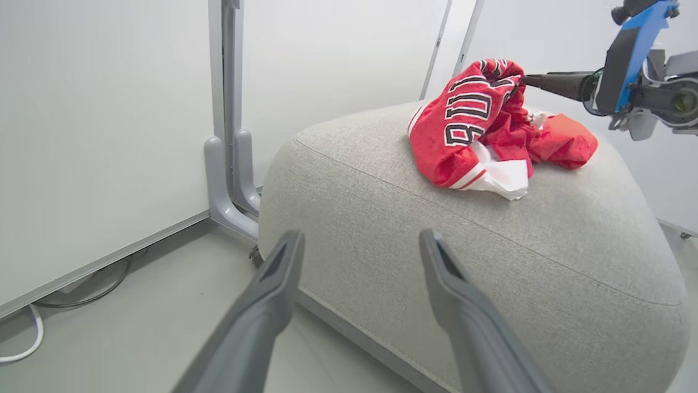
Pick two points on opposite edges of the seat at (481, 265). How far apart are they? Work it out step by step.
Physical span ≈ 53.1 cm
Opposite edges: (260, 215), (689, 313)
Apparent span = √((689 - 260)² + (313 - 215)²) = 440 px
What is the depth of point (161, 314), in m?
0.53
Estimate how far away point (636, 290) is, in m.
0.28
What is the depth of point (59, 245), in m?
0.44
